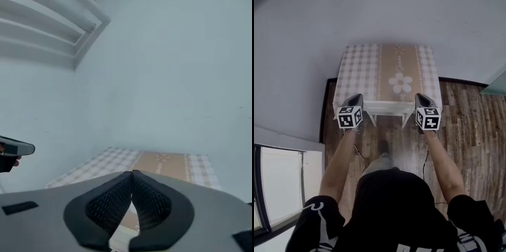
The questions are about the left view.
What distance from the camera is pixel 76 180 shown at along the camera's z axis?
514 millimetres

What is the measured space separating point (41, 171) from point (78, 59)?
3.917 feet

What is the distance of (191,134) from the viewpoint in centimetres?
71.9

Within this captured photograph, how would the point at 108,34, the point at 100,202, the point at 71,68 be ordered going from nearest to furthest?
the point at 100,202, the point at 108,34, the point at 71,68

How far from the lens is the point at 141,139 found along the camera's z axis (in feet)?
2.953

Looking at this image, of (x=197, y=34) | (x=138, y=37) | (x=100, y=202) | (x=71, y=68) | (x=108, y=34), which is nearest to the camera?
(x=100, y=202)

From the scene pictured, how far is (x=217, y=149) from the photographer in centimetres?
65.1

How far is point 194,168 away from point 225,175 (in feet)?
1.696

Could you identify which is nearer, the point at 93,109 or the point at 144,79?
the point at 144,79

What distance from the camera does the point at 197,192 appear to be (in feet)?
0.200

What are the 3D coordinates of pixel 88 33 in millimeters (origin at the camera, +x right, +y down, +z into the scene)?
(-429, -1000, 906)

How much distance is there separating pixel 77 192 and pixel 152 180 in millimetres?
62

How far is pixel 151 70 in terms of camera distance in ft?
2.459

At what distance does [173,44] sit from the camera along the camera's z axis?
2.063ft

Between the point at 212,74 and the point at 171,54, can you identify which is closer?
the point at 212,74

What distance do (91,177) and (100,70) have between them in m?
0.902

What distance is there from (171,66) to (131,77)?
1.072 ft

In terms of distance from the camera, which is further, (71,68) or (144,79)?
(71,68)

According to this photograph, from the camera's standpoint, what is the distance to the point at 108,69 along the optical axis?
901 mm

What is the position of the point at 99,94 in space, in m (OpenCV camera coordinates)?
(-0.260, -0.303, 0.998)

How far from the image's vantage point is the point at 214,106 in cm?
60.9

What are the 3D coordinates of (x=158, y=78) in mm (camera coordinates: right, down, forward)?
(248, -363, 739)

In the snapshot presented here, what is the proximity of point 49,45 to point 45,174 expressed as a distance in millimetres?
1219
